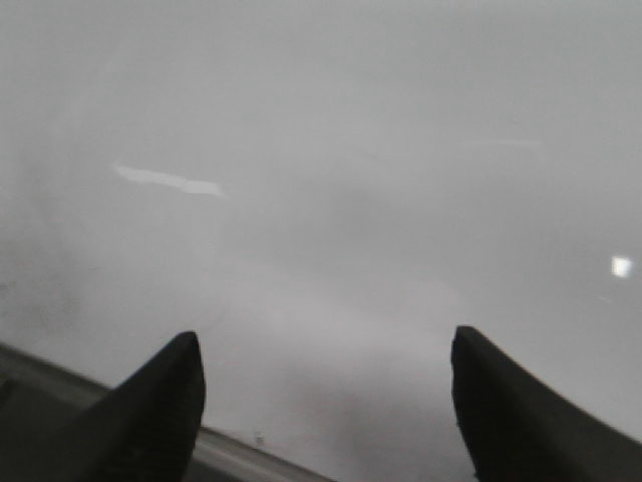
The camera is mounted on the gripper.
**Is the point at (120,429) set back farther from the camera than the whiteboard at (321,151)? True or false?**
False

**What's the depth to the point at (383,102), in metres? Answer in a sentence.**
The distance from the camera to the point at (383,102) is 0.222 metres.

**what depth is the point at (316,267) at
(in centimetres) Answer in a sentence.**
The point at (316,267) has a depth from the camera of 22.7 centimetres.

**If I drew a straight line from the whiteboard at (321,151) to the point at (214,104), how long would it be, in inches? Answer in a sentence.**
The straight-line distance between the whiteboard at (321,151) and the point at (214,104) is 2.4 inches.

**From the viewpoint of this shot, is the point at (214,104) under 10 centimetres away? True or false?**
False

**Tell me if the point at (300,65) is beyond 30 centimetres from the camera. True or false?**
False

